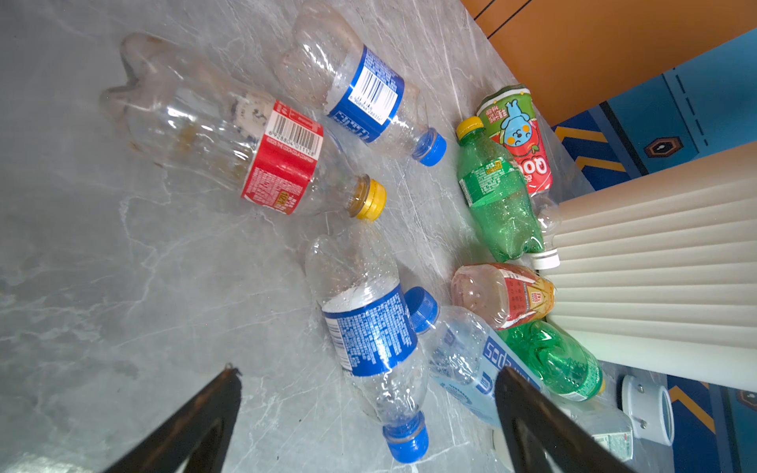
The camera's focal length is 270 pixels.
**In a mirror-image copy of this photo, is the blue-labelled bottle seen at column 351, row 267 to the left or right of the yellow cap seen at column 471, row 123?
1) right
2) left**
1

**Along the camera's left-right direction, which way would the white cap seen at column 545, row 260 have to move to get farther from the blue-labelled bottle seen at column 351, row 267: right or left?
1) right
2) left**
1

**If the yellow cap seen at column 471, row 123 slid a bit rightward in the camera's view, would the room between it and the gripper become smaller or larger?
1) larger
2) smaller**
1

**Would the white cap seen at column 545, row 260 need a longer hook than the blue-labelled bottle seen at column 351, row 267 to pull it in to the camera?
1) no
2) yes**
2

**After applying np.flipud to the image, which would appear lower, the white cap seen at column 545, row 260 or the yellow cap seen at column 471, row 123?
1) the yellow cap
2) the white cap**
1

